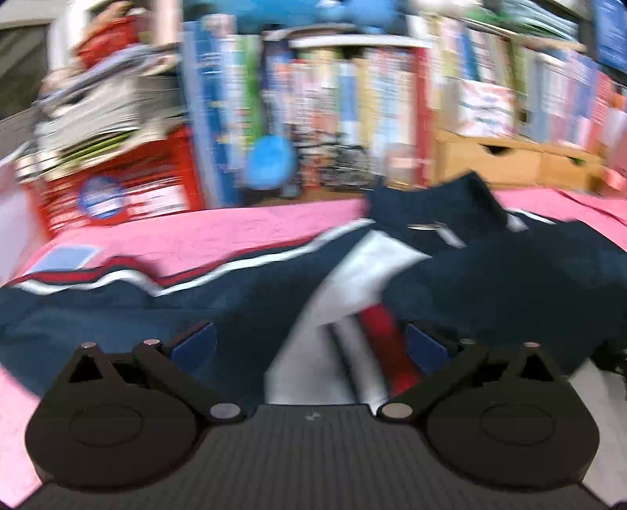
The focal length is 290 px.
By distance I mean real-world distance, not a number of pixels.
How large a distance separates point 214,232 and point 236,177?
93mm

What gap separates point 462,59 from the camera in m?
0.372

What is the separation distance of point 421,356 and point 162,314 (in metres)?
0.204

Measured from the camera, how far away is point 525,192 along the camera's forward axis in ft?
1.356

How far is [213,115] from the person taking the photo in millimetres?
355

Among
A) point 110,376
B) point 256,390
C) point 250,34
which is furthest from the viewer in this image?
point 250,34

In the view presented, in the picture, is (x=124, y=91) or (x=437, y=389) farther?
(x=124, y=91)

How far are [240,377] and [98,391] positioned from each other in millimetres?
134

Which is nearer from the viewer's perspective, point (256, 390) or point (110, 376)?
point (110, 376)

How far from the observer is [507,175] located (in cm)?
41.6

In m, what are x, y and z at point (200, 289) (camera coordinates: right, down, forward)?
(-0.106, 0.033, 0.262)

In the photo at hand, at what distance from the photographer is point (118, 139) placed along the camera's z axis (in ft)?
0.915

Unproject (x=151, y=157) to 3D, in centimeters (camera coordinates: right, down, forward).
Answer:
(-22.8, -13.7, 35.6)

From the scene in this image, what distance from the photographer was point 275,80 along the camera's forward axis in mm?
360

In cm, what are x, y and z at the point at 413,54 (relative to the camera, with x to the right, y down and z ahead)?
(14.7, -29.3, 34.0)

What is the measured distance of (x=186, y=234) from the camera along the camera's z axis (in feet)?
1.229

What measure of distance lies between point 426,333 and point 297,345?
0.113m

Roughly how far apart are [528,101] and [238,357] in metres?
0.626

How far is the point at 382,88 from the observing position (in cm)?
38.7

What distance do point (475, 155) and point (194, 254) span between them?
437 mm

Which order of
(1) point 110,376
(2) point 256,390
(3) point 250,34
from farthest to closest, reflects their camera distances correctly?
1. (3) point 250,34
2. (2) point 256,390
3. (1) point 110,376

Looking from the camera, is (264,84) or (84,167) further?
(264,84)

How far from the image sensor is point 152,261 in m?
0.330
